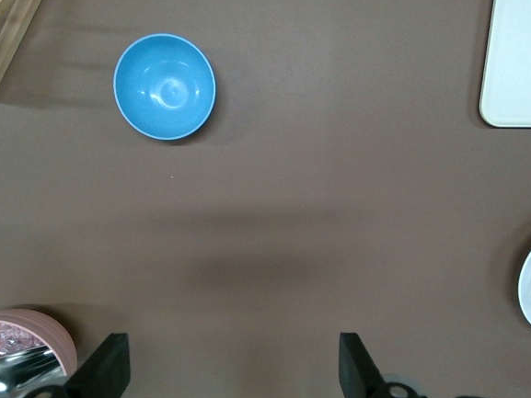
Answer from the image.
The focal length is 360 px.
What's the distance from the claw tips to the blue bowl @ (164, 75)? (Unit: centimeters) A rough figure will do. 43 cm
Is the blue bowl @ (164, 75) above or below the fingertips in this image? above
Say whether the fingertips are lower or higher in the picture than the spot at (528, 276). lower
